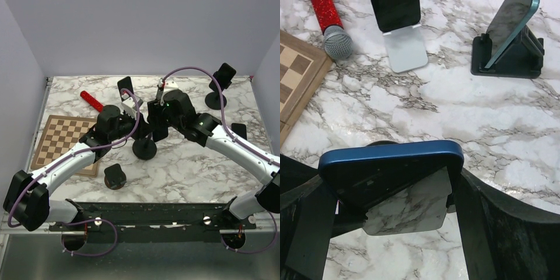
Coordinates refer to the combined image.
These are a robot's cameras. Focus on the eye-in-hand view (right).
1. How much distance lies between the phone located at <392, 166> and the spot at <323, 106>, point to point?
347 mm
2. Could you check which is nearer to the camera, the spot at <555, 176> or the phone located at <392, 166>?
The phone located at <392, 166>
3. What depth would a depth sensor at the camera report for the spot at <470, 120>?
393 mm
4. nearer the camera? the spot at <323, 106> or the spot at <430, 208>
The spot at <430, 208>
